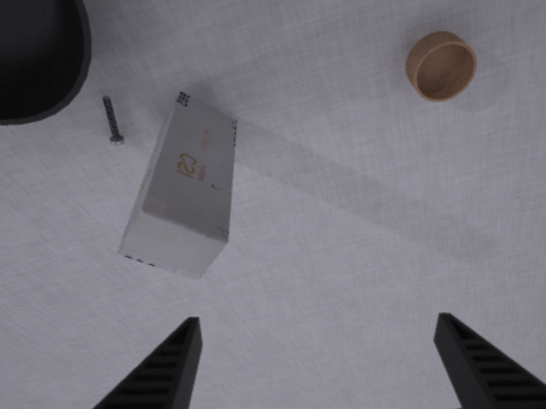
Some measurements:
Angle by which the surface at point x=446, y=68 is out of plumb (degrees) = 90
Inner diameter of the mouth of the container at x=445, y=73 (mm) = 29
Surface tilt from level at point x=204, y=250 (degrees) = 0
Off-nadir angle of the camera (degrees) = 40
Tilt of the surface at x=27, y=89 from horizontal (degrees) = 51
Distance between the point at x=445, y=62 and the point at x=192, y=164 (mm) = 143
